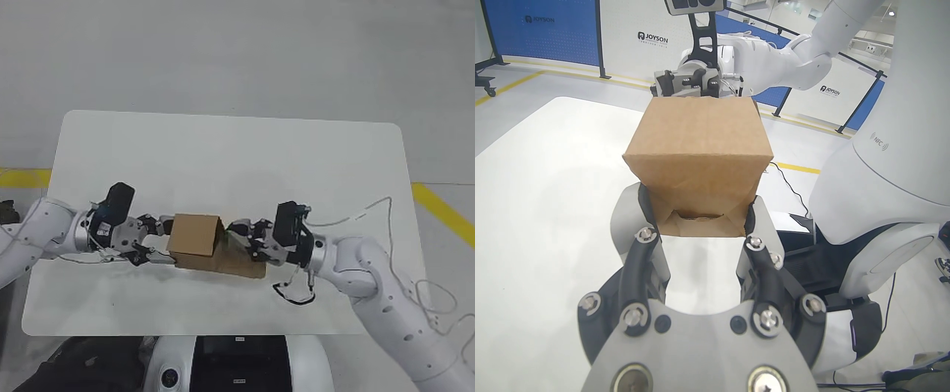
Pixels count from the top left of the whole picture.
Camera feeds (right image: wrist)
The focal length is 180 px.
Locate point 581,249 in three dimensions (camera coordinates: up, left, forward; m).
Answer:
(-0.077, 0.185, 0.266)

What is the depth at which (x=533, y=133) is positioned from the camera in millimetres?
419

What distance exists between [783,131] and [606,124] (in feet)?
8.89

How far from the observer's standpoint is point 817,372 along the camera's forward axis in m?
0.46

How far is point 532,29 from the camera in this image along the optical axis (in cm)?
204.3

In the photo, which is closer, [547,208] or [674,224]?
[674,224]

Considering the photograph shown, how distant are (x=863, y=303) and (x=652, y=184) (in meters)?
0.88

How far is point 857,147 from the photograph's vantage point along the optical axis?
0.31m

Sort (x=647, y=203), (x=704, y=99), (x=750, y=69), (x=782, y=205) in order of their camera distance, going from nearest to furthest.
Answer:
(x=647, y=203) < (x=704, y=99) < (x=750, y=69) < (x=782, y=205)

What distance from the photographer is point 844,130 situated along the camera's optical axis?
3.45 m

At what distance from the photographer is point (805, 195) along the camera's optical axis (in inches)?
64.43

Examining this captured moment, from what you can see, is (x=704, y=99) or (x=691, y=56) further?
(x=691, y=56)

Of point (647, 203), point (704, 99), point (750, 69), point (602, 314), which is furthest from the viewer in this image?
point (750, 69)

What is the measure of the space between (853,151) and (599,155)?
0.55m

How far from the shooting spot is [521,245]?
0.801ft

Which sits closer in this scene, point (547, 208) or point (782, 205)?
point (547, 208)

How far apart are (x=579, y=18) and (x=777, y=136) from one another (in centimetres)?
304.0

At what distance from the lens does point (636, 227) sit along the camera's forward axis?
0.304ft

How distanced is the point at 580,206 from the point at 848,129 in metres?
4.69

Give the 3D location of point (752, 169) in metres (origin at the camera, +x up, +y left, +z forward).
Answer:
(0.015, -0.026, 0.091)

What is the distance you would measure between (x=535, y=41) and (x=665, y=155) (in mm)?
3788

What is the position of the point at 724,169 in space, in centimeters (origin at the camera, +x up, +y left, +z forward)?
(1.5, -1.1, 9.2)

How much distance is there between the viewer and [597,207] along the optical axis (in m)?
0.33
